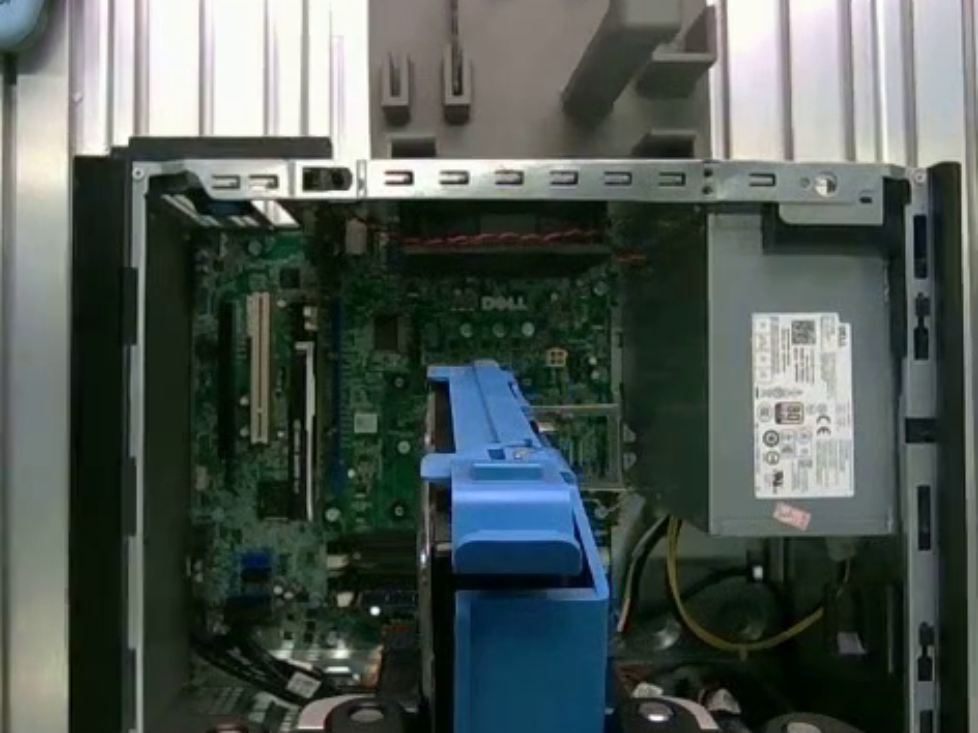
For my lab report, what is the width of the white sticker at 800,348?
4.3 cm
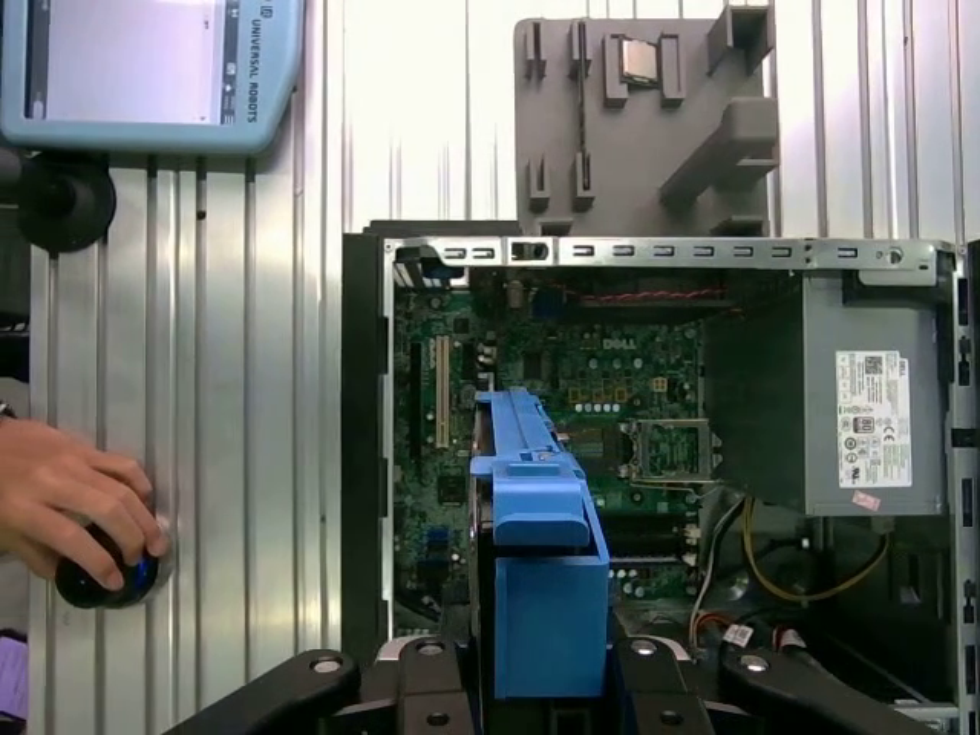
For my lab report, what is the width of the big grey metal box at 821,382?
15.6 cm
